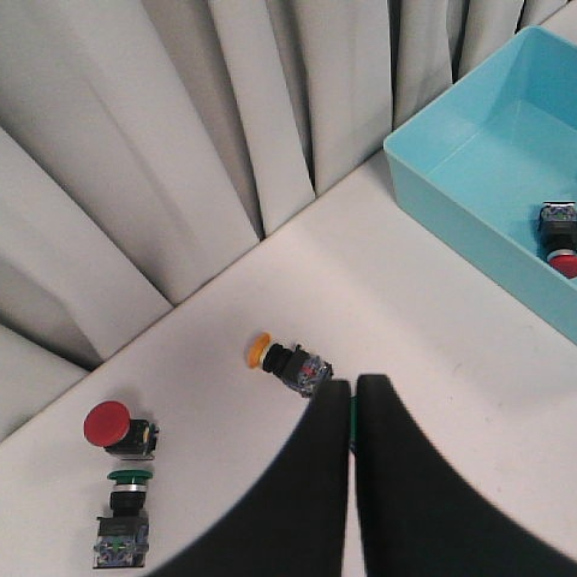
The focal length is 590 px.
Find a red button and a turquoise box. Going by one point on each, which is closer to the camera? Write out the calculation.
Red button: at (107, 423), depth ≈ 49.4 cm
Turquoise box: at (513, 138), depth ≈ 69.6 cm
Depths: 49.4 < 69.6
Answer: red button
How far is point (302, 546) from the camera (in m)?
0.064
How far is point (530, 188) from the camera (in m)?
0.659
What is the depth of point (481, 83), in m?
0.641
